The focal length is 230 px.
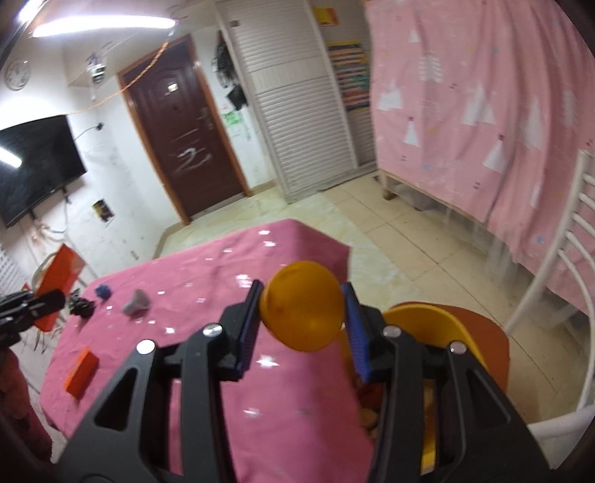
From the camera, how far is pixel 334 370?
182mm

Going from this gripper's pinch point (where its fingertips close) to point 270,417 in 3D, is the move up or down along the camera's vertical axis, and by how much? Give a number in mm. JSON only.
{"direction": "down", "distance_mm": 103}

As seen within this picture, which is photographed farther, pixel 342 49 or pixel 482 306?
pixel 342 49

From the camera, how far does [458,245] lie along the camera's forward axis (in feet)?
3.697

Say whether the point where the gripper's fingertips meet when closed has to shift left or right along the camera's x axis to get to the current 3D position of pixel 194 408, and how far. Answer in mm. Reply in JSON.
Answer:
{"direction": "left", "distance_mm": 30}

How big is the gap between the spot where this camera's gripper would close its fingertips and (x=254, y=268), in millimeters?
165

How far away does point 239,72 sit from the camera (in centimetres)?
144.7

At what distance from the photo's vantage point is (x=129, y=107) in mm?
1666

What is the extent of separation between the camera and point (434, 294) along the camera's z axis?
37.56 inches

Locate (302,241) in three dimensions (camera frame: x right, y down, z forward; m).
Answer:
(0.001, 0.011, 0.321)

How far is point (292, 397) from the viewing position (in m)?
0.143

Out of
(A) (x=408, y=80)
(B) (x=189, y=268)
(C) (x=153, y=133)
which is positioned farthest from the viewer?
(C) (x=153, y=133)

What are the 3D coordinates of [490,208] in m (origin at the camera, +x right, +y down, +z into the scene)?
(0.869, -0.117, 0.780)

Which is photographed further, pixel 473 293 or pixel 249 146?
pixel 249 146

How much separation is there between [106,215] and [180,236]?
0.987m

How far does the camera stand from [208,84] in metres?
1.870

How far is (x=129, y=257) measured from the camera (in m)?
1.599

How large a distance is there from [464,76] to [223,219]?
2373 mm

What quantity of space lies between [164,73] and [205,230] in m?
1.869

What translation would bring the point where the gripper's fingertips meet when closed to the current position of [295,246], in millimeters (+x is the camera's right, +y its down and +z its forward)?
(-8, -21, 172)

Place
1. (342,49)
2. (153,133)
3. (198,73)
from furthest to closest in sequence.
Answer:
(153,133) → (198,73) → (342,49)

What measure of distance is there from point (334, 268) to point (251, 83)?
1.742 m

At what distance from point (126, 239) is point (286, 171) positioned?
1.618m

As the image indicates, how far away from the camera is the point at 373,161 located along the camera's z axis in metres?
2.216

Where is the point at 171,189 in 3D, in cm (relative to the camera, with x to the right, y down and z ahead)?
(-149.8, -51.2, 229.8)

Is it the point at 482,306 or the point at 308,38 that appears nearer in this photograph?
the point at 482,306

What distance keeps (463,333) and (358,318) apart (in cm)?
25.1
